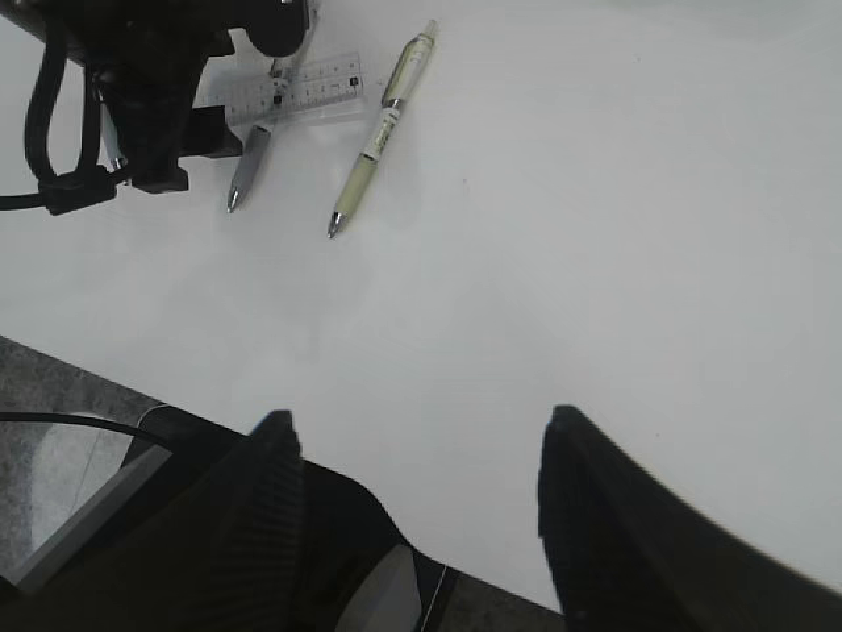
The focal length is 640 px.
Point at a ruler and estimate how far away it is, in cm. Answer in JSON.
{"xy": [317, 84], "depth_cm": 40.9}
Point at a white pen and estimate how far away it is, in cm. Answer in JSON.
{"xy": [416, 52], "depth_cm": 39.6}
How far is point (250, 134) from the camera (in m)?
0.401
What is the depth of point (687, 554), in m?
0.072
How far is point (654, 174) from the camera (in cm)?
38.3
